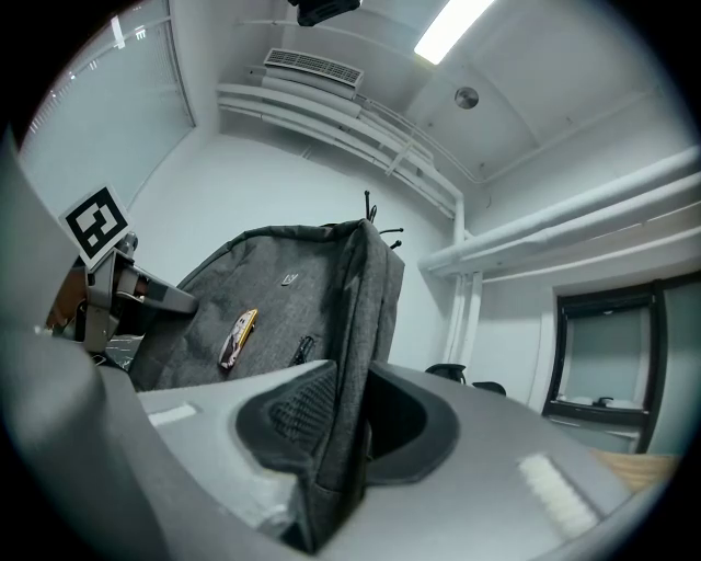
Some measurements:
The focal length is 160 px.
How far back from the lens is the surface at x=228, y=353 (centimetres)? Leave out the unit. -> 13.3
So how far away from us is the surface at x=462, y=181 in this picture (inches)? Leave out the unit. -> 61.9
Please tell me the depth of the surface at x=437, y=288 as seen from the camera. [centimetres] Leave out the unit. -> 178.7
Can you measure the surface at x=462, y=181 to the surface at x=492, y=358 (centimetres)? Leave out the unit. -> 189.7
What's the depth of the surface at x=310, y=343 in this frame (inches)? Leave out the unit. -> 5.3
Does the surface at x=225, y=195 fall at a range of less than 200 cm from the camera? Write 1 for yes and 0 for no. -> 1
